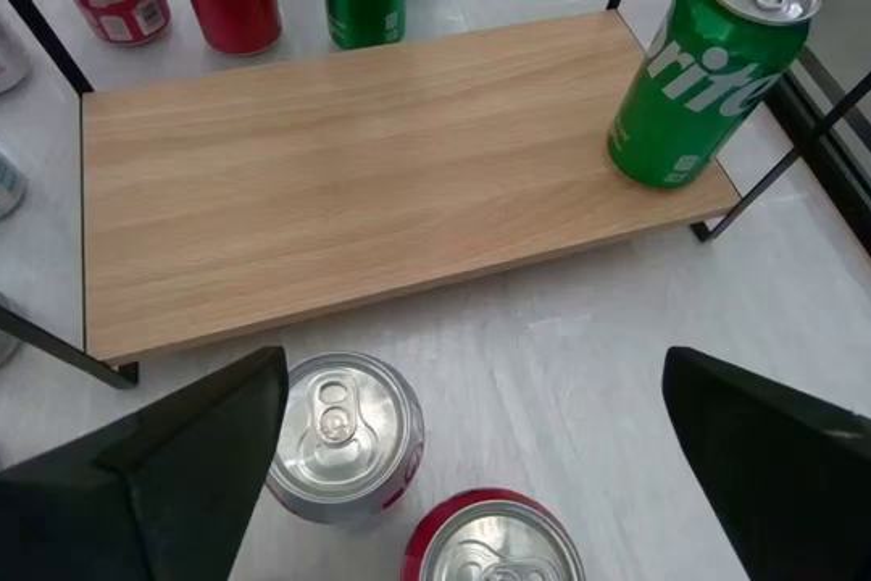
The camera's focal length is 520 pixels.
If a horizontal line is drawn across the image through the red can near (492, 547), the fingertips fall above it.
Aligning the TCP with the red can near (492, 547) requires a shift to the right.
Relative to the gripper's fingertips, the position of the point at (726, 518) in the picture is lower.
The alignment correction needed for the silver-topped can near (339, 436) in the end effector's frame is 41 mm to the left and 58 mm down.
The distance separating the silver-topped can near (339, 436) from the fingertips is 93 mm.
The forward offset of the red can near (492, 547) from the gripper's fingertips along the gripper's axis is 38 mm.
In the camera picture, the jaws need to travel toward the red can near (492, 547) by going down.
